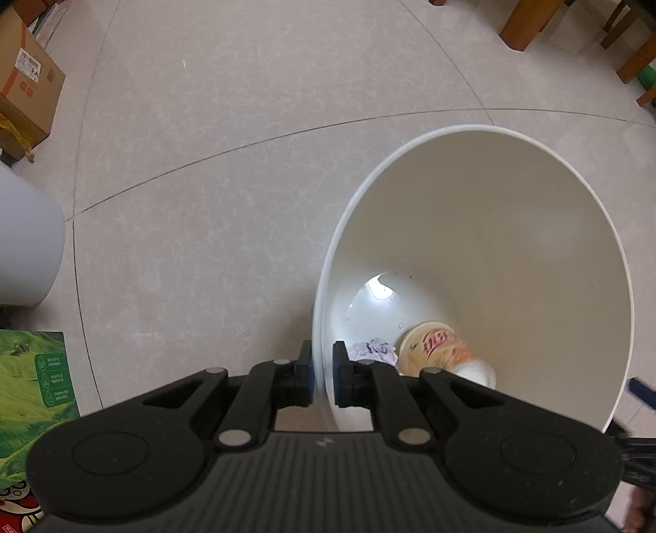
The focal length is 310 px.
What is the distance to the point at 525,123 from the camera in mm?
473

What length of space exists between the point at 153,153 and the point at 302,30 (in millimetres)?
387

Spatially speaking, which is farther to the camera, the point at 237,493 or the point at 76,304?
the point at 76,304

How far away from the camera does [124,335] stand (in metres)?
0.370

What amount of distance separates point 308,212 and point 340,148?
116 mm

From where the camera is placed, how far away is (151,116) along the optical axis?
0.426 meters

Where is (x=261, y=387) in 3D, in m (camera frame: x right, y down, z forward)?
(-0.019, 0.033, 0.088)

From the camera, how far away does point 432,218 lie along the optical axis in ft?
0.702

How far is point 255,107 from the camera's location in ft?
1.435

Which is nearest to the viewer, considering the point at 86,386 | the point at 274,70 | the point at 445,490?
the point at 445,490

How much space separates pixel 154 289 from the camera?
1.257ft

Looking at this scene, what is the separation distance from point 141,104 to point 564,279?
0.667m

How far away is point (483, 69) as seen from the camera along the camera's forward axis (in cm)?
49.3

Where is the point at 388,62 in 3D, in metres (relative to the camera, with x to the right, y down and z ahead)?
(0.121, -0.411, 0.473)

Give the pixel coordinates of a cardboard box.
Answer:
[24, 94]

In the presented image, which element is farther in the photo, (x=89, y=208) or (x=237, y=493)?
(x=89, y=208)

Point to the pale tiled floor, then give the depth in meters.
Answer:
(230, 172), 0.415 meters

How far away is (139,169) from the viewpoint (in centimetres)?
40.9

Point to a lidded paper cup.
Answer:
[441,352]

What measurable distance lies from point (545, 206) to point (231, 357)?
37.7 cm

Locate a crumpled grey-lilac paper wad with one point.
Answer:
[375, 350]
